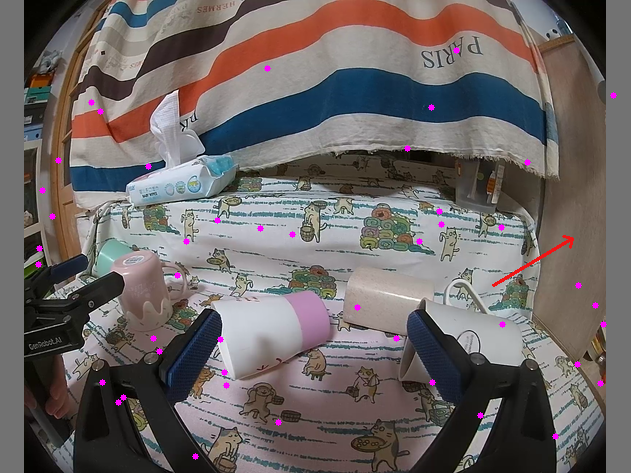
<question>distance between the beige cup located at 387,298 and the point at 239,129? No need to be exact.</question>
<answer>The estimated distance from the point at 239,129 to the beige cup located at 387,298 is 35cm.</answer>
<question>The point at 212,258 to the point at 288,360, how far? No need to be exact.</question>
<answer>In the real scene, the point at 212,258 and the point at 288,360 are separated by 20cm, point to point.</answer>
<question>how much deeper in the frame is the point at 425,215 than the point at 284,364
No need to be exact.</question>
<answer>Measured from the camera, the point at 425,215 sits behind the point at 284,364 by 7cm.</answer>
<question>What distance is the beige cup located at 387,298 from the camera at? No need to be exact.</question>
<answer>Along the camera's viewing axis, the beige cup located at 387,298 is 24cm out.</answer>
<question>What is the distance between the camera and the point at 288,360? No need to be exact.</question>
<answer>The depth of the point at 288,360 is 22cm.</answer>
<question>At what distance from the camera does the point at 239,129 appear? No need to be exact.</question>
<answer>The camera's distance to the point at 239,129 comes out to 33cm.</answer>
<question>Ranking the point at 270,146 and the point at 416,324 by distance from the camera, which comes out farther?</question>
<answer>Comparing the point at 416,324 and the point at 270,146, the more distant object is the point at 270,146.</answer>
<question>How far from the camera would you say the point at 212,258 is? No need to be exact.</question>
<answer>The distance from the camera to the point at 212,258 is 33cm.</answer>
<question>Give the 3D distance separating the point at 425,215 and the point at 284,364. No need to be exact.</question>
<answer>The point at 425,215 and the point at 284,364 are 26cm apart.</answer>
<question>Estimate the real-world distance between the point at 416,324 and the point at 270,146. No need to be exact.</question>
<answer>The 3D distance between the point at 416,324 and the point at 270,146 comes to 34cm.</answer>
